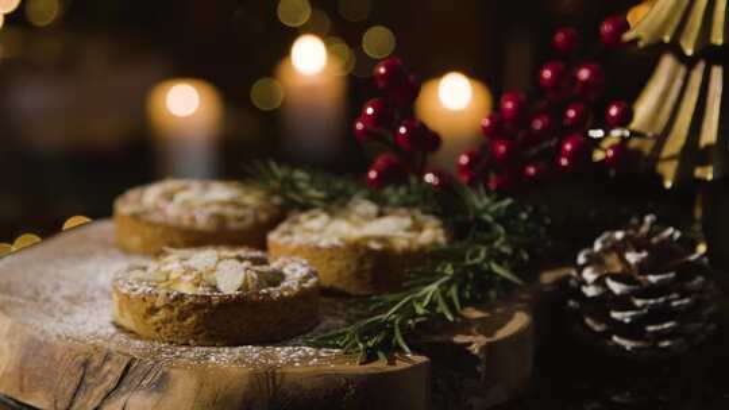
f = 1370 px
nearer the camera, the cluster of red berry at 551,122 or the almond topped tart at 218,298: the almond topped tart
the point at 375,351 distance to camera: 44.9cm
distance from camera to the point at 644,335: 49.4cm
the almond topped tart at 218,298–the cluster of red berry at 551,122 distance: 15.7cm
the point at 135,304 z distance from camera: 46.9cm
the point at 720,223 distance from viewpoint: 52.1cm
